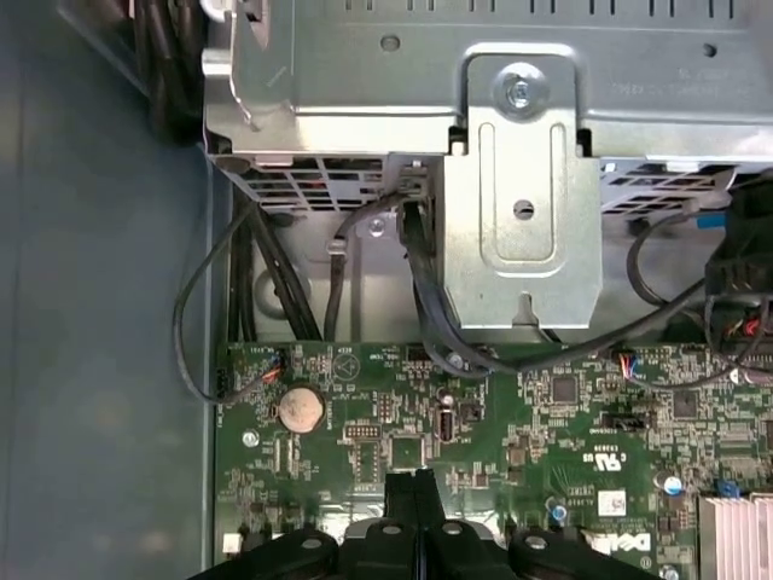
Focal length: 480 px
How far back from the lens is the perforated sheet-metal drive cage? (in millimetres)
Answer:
about 144 mm
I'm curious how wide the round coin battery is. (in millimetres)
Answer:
about 21 mm
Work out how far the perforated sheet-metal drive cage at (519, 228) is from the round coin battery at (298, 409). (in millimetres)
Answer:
about 128 mm
